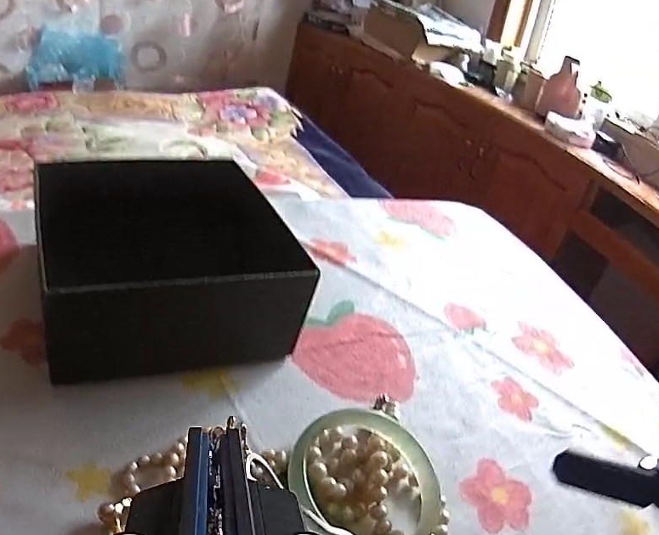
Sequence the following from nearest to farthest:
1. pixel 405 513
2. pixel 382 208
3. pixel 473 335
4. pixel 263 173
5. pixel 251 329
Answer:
pixel 405 513 → pixel 251 329 → pixel 473 335 → pixel 382 208 → pixel 263 173

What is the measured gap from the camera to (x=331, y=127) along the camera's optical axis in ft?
7.074

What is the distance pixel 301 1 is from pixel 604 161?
4.894ft

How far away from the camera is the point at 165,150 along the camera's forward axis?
3.744 feet

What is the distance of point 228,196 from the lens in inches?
12.92

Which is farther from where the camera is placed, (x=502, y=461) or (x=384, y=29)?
(x=384, y=29)

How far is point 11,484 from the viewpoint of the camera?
16.5 centimetres

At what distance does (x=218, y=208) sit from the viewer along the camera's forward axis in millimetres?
332

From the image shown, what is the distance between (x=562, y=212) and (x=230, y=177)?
4.139 ft

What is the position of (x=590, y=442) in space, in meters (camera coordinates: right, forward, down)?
(0.175, 0.297, 0.106)

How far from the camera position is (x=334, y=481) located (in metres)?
0.202

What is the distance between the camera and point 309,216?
16.58 inches

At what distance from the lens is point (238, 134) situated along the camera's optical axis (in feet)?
4.361

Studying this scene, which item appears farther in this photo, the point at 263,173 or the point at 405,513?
the point at 263,173

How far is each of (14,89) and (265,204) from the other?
1.958m

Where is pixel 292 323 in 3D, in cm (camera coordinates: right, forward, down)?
(-1.9, 26.0, 2.8)

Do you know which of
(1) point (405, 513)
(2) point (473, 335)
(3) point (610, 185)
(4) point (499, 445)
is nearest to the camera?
(1) point (405, 513)

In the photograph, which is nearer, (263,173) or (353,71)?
(263,173)

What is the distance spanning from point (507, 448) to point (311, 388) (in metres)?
0.118

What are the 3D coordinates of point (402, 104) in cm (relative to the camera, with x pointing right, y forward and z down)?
(27.7, 180.4, -57.7)

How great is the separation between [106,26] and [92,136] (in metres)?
0.998

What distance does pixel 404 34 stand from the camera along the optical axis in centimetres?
175.3

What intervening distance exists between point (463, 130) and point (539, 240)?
42.9cm
